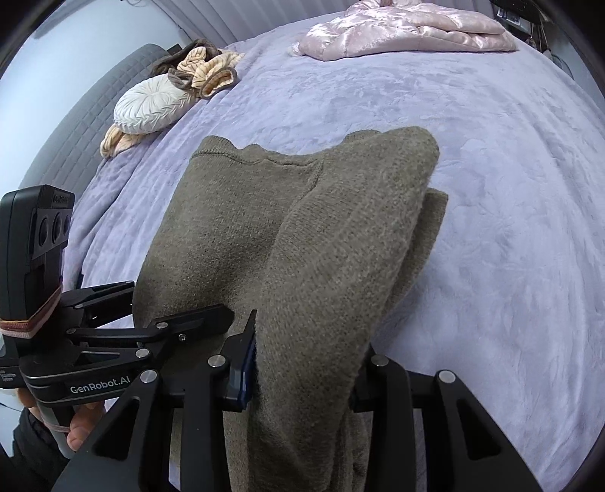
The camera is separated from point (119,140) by 66.6 centimeters.
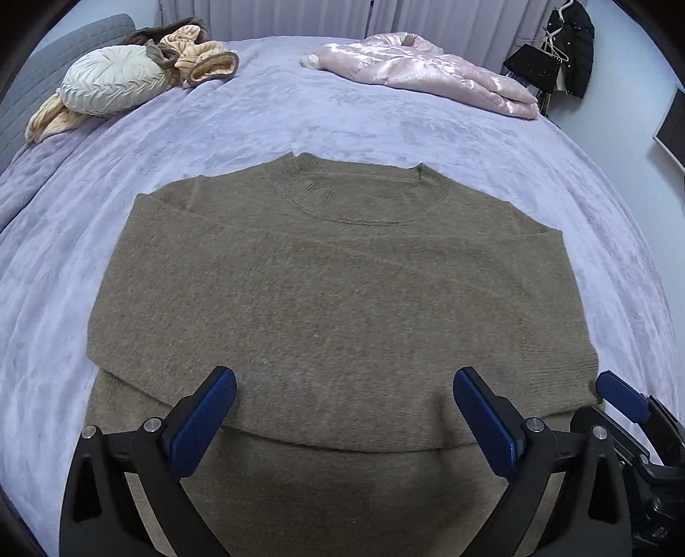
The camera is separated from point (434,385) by 13.3 centimeters.
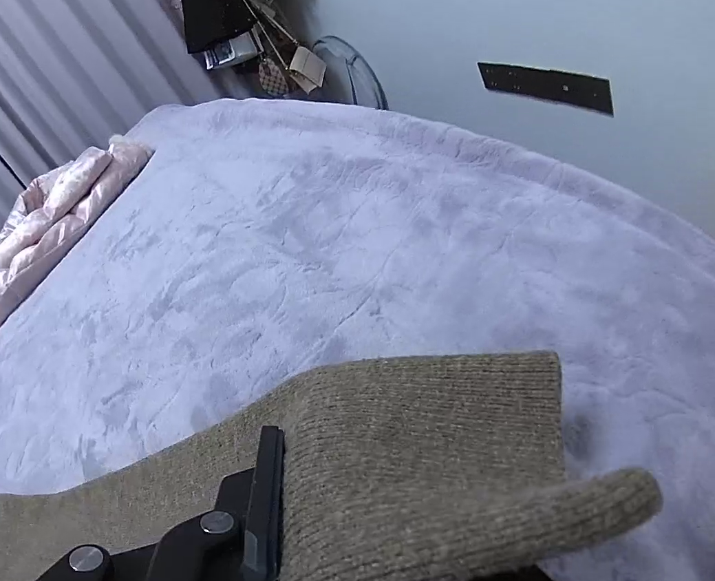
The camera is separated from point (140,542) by 13.8 centimeters.
